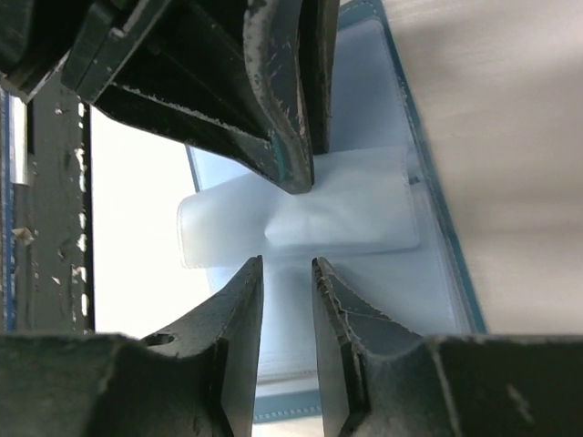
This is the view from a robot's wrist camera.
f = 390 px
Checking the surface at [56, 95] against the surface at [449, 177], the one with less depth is the surface at [449, 177].
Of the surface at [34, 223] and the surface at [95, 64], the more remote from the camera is the surface at [34, 223].
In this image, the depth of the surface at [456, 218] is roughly fifteen centimetres.
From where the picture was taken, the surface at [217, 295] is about ten centimetres away.
